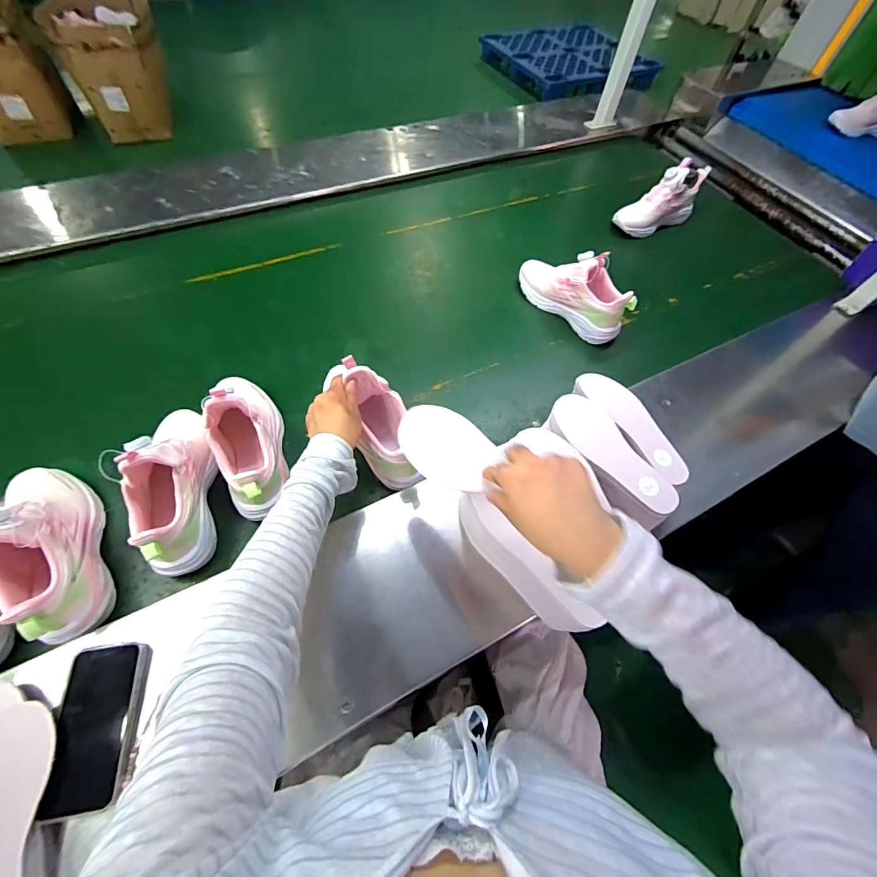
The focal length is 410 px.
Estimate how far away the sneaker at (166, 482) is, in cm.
54.4
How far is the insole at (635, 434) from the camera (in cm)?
60.3
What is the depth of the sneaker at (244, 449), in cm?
59.4
